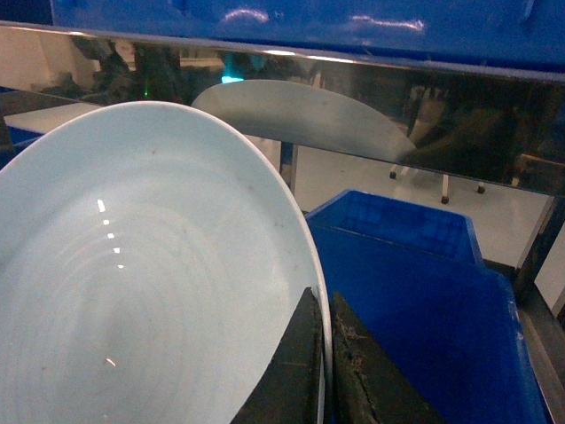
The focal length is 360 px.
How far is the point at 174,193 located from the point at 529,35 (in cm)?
16.6

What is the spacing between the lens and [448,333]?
0.544m

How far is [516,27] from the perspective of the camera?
156 millimetres

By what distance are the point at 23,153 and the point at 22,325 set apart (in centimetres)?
6.8

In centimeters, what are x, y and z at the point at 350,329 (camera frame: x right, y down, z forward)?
(1.5, 2.7, 7.9)

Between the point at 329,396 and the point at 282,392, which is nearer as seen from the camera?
the point at 282,392

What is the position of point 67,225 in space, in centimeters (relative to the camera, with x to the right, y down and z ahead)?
(-9.1, 0.6, 15.2)

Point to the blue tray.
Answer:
[424, 310]

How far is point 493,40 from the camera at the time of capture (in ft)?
0.528

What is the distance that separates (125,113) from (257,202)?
0.066 m

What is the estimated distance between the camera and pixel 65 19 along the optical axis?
286 millimetres

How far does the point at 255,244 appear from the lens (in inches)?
4.66

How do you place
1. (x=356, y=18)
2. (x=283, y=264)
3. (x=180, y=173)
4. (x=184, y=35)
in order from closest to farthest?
(x=283, y=264), (x=180, y=173), (x=356, y=18), (x=184, y=35)

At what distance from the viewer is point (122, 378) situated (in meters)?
0.125

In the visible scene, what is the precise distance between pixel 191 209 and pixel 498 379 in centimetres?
38.8

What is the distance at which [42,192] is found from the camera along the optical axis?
151 mm

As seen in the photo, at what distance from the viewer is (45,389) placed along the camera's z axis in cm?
12.9

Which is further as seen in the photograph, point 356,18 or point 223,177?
point 356,18
